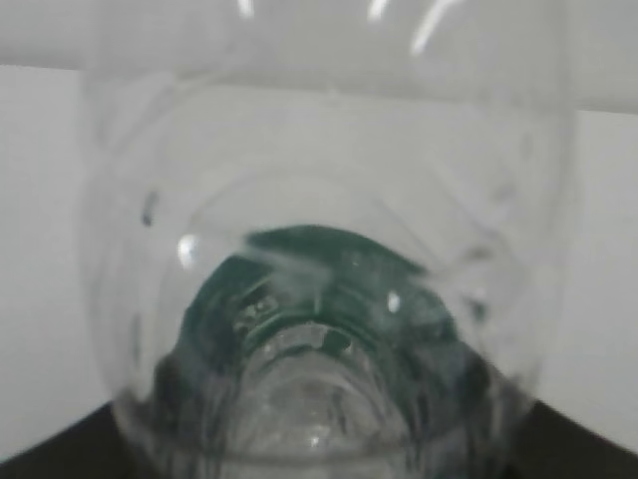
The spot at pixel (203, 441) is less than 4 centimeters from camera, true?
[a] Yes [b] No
[b]
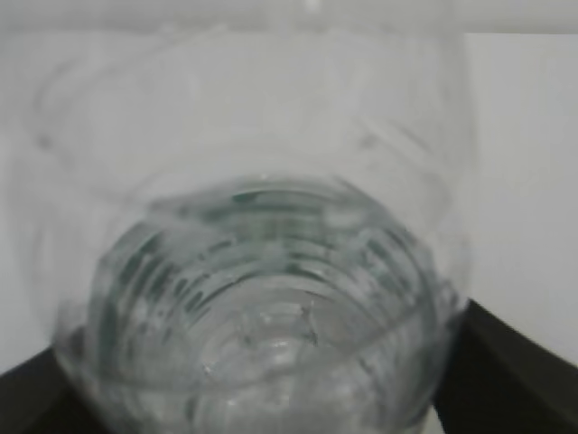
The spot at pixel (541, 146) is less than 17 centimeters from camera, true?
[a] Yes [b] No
[b]
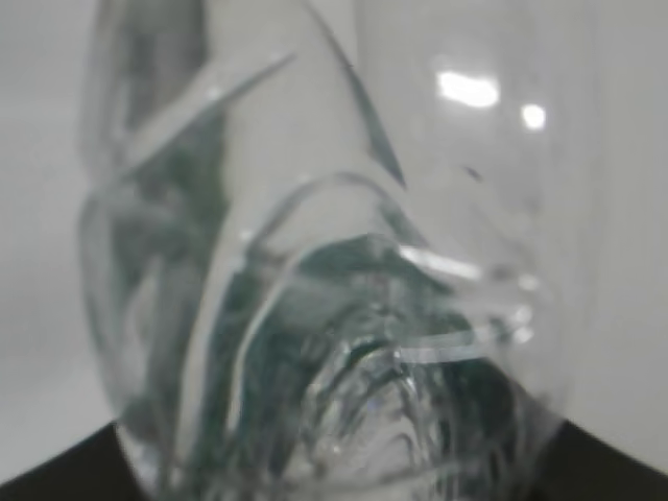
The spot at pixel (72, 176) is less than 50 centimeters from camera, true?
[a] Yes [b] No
[a]
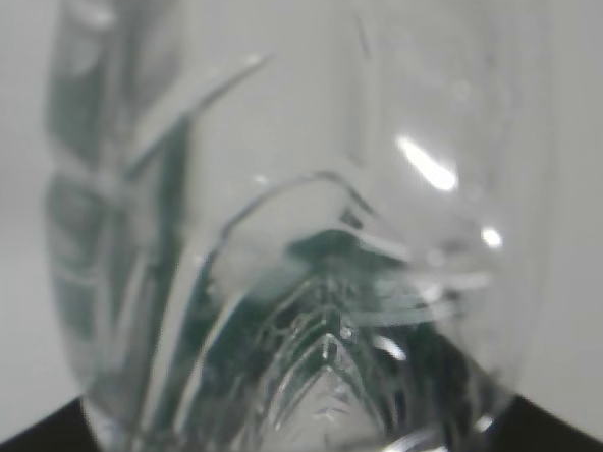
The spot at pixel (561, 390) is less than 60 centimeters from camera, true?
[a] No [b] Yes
[b]
